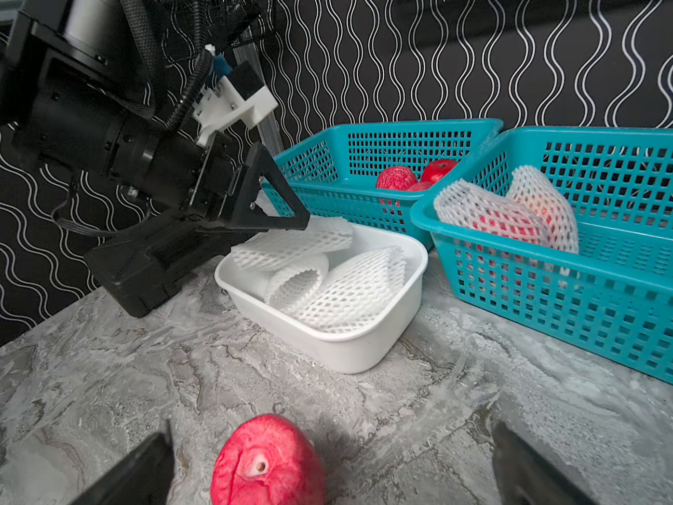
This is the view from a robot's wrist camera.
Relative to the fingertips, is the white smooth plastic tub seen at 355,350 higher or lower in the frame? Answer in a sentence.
The white smooth plastic tub seen at 355,350 is higher in the frame.
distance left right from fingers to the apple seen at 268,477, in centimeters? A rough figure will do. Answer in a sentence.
Compared with the fingertips, the apple seen at 268,477 sits off to the side by 4 centimeters to the left.
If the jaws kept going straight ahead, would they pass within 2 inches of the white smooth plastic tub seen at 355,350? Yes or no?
no
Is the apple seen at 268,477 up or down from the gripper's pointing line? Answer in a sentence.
For pointing at the apple seen at 268,477, the required vertical shift in the end effector's frame is down.
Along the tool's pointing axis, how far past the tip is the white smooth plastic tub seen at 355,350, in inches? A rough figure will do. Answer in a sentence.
Measured along the approach axis, the fingertips are short of the white smooth plastic tub seen at 355,350 by 6 inches.
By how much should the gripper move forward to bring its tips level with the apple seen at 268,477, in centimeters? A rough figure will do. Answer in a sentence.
The remaining forward travel before the fingers are even with the apple seen at 268,477 is 6 centimeters.
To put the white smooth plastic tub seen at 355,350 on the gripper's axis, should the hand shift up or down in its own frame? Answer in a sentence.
To aim directly at the white smooth plastic tub seen at 355,350, the end effector must shift, in its own frame, down.
